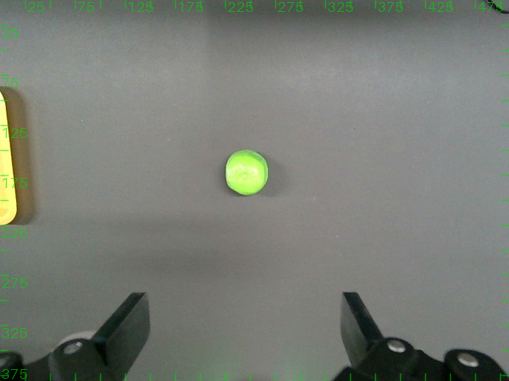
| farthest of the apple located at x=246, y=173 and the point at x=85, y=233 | the point at x=85, y=233 |
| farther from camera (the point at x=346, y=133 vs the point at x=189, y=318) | the point at x=189, y=318 |
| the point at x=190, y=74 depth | 57.9cm |
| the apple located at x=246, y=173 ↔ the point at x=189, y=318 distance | 34.2cm |
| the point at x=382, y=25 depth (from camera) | 54.5cm |
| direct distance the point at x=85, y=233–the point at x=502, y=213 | 79.6cm |
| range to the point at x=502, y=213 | 59.4cm |
